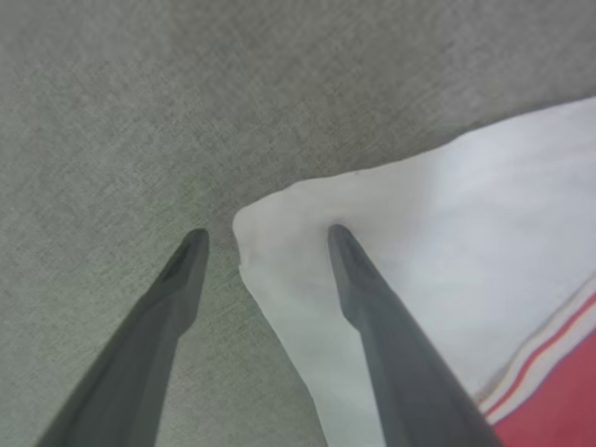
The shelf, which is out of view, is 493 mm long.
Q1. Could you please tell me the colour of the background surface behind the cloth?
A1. Grey

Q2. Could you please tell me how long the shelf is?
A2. 493 mm

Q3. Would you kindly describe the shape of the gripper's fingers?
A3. They are long and narrow with rounded tips.

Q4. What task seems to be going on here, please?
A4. Handling or folding a cloth

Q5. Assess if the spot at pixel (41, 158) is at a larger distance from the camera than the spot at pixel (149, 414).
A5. yes

